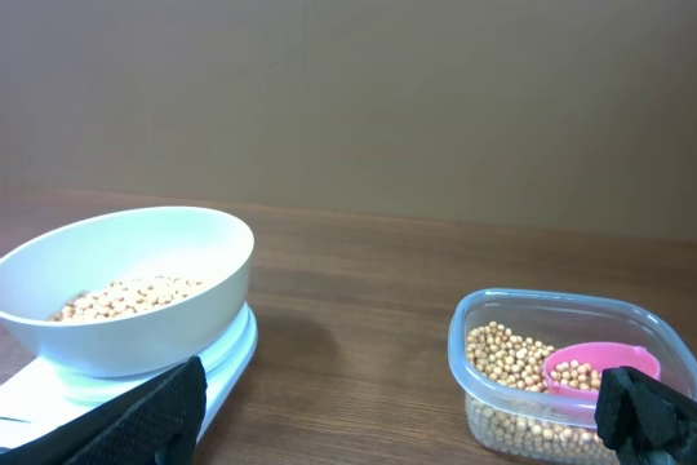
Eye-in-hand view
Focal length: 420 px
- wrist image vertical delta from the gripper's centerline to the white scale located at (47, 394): down: 14.9 cm
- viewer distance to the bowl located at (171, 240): 37.6 cm
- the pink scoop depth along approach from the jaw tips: 17.4 cm
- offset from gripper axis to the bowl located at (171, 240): left: 21.7 cm, then down: 9.3 cm
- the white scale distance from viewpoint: 28.5 cm
